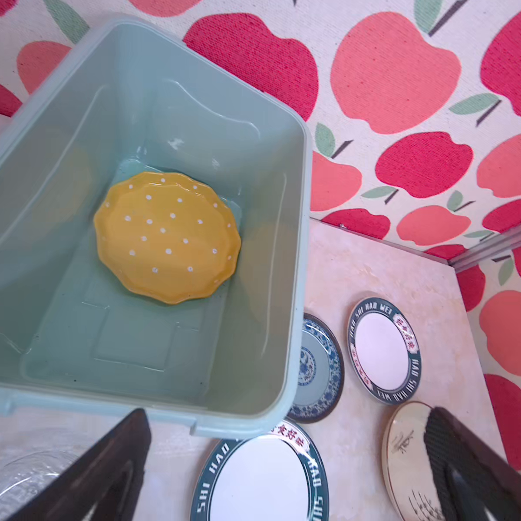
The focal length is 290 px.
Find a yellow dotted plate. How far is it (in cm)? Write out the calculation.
Pixel: (167, 236)
Endpoints: (117, 183), (216, 290)
Span in the image = √((216 - 117)² + (290 - 183)²) = 146 px
Real span ≈ 19.4 cm
Depth = focal length · real span / span in the image = 290 · 19.4 / 146 = 38.5 cm
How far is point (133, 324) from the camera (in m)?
0.37
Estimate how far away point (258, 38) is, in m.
0.35
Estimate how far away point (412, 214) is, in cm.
65.6
